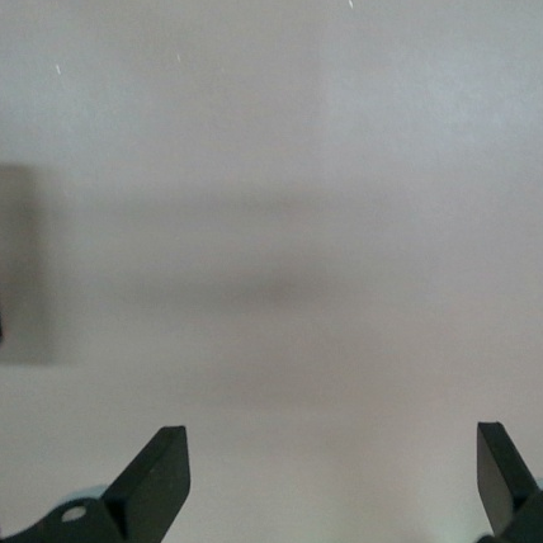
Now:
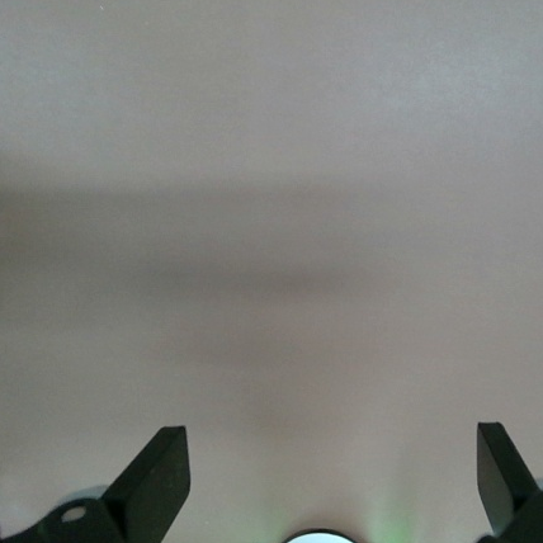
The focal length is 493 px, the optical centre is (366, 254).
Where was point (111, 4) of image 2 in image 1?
[188, 53]
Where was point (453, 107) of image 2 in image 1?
[528, 143]
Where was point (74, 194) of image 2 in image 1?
[148, 241]
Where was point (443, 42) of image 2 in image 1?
[518, 80]
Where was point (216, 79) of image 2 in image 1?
[292, 123]
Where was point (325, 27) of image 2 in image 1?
[401, 69]
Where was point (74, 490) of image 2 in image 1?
hidden
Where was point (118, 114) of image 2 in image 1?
[194, 161]
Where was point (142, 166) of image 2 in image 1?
[217, 211]
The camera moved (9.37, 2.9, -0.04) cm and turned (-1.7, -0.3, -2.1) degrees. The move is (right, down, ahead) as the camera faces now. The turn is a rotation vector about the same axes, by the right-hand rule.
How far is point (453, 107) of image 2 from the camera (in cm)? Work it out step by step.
Match in image 1: (528, 143)
Lens distortion: small
Without the rotation = (528, 143) rotated by (1.7, 0.3, 2.1) degrees = (536, 133)
Shift in x = 536 − 453 = 83 px
Pixels from centre = 536 − 366 = 170 px
Depth = (focal length × move right − pixels from centre × move ahead) / shift = (493 × 9.37 − 170 × (-0.04)) / 83 = (4619.41 − (-6.8)) / 83 = 4626.21 / 83 = 55.7 cm
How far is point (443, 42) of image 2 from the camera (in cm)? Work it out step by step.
Match in image 1: (518, 80)
Lens distortion: small
Without the rotation = (518, 80) rotated by (1.7, 0.3, 2.1) degrees = (529, 69)
Shift in x = 529 − 443 = 86 px
Pixels from centre = 529 − 366 = 163 px
Depth = (focal length × move right − pixels from centre × move ahead) / shift = (493 × 9.37 − 163 × (-0.04)) / 86 = (4619.41 − (-6.52)) / 86 = 4625.93 / 86 = 53.8 cm
